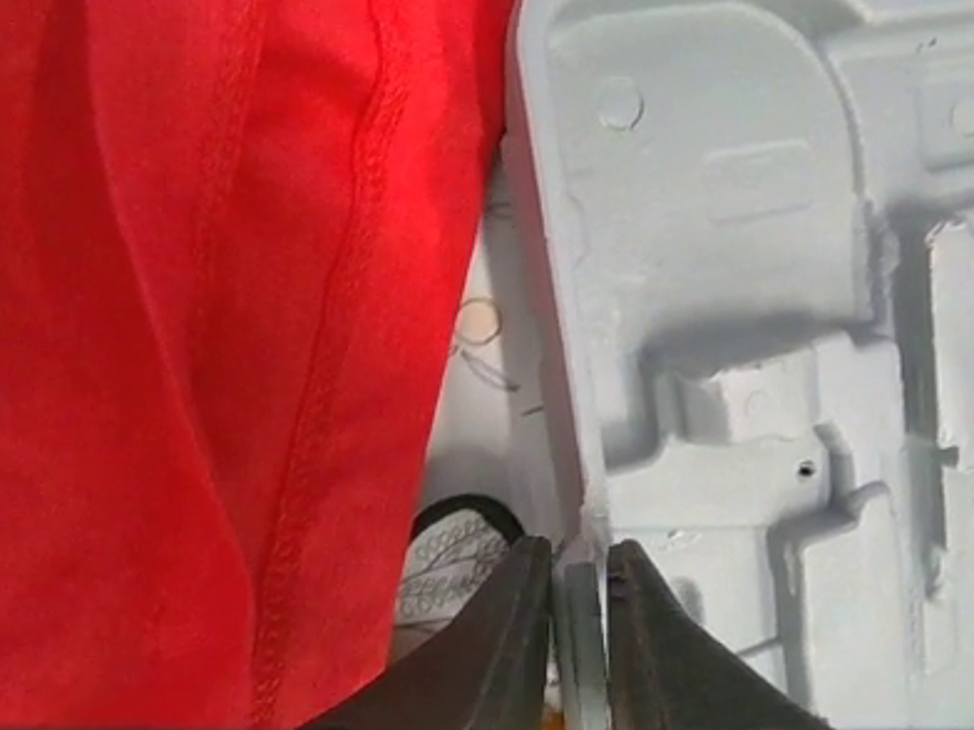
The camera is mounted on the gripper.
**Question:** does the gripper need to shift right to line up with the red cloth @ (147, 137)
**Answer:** no

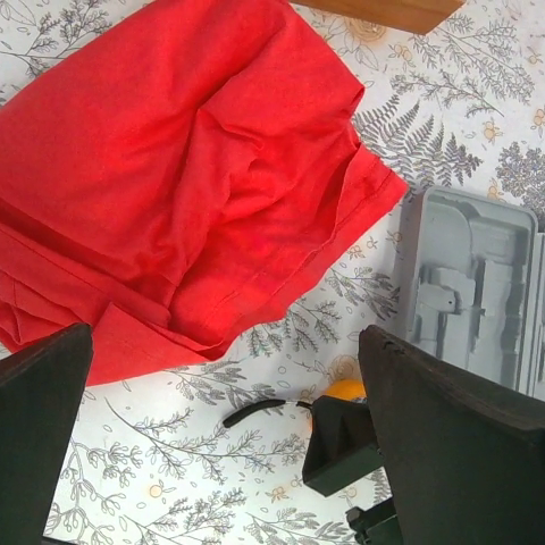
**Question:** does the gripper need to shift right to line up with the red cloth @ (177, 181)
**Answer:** no

